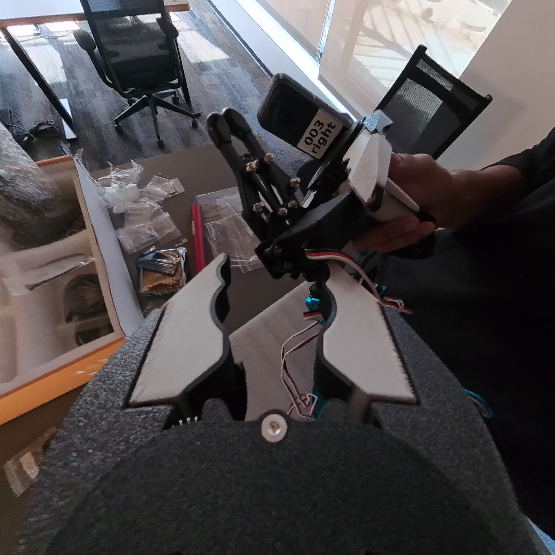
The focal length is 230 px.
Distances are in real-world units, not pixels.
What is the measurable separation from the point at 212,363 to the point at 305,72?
2.747m

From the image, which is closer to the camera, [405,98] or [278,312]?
[278,312]

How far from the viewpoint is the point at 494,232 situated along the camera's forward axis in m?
0.248

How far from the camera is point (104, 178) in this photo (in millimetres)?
438

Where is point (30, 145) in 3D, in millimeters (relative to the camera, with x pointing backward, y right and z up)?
(-1814, -1924, 1026)

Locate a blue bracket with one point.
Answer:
(312, 303)

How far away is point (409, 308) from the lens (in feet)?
0.505

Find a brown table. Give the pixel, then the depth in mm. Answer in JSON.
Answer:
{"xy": [264, 339], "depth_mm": 366}

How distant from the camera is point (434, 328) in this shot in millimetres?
294

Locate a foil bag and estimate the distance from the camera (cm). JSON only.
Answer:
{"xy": [162, 270], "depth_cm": 37.4}

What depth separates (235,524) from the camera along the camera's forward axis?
3.9cm

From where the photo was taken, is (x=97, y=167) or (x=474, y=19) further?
(x=97, y=167)

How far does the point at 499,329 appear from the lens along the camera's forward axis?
0.235 m

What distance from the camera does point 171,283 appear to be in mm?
374

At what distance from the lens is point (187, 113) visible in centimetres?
203.7

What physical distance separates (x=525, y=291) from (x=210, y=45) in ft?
12.722

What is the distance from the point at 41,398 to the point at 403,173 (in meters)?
0.462

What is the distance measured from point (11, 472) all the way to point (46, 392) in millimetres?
99

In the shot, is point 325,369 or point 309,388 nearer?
point 325,369

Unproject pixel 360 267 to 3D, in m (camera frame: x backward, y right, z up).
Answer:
(-0.117, 0.042, 0.005)
